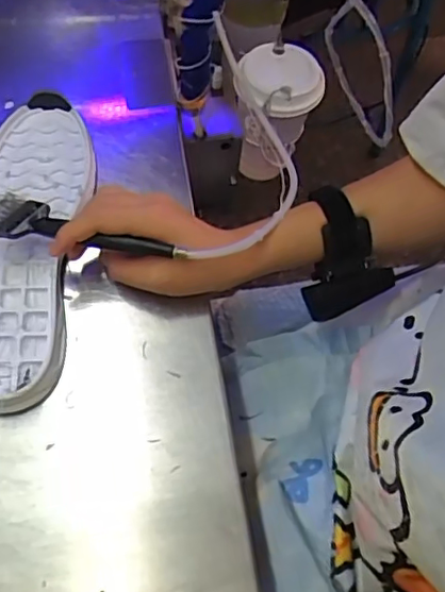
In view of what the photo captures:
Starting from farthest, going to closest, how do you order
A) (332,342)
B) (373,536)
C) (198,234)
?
1. (332,342)
2. (198,234)
3. (373,536)

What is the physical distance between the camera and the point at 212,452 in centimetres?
45.7

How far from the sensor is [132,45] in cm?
58.7

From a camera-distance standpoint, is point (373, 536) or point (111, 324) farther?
point (111, 324)

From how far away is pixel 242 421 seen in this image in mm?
597

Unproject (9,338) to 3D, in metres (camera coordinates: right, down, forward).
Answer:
(-0.162, 0.032, 0.466)

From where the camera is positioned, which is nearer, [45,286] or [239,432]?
[45,286]

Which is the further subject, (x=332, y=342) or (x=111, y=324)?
(x=332, y=342)

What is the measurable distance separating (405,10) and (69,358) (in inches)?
35.60

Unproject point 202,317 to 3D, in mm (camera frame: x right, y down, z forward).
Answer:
(-16, 16, 495)

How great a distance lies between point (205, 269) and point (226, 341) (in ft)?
0.60

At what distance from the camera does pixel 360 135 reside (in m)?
1.43

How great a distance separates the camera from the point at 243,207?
2.505 feet

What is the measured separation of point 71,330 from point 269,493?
0.21 metres

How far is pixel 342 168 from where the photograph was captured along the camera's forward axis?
57.78 inches

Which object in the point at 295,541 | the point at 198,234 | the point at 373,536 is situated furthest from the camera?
the point at 295,541

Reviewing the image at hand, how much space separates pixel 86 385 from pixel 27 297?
0.276 feet

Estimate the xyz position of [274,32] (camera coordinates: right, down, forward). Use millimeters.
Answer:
(59, -304, 699)

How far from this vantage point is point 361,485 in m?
0.40

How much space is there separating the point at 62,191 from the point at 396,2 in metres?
0.78

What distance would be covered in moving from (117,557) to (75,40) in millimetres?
475

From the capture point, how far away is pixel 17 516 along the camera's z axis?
0.43 meters

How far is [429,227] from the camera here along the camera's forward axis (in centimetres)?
45.7
